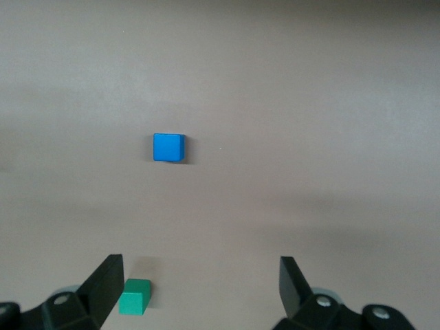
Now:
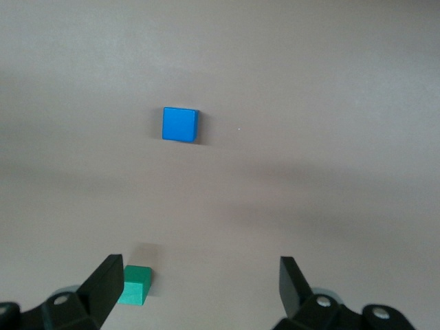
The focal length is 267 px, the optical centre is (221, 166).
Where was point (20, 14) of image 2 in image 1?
[37, 68]
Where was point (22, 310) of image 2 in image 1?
on the gripper
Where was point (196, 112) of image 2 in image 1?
[182, 136]
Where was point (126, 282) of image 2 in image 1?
[126, 290]
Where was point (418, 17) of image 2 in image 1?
[361, 47]
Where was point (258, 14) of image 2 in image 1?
[228, 53]
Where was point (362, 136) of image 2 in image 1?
[329, 148]
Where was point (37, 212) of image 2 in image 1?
[48, 233]
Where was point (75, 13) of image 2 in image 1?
[81, 63]
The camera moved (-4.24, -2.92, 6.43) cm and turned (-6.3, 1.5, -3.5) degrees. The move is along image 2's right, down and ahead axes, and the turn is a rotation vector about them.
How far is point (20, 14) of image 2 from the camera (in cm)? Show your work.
Match in image 1: (37, 68)
Lens distortion: small
Corrected for the turn = (37, 68) rotated by (6.3, -1.5, 3.5) degrees = (24, 19)
Shift in y = 19 − 14 = 5 px, too small to triangulate
Depth ≈ 42.1 cm
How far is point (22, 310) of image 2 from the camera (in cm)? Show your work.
Match in image 1: it moves with the camera, so can't triangulate
Depth ≈ 54.9 cm
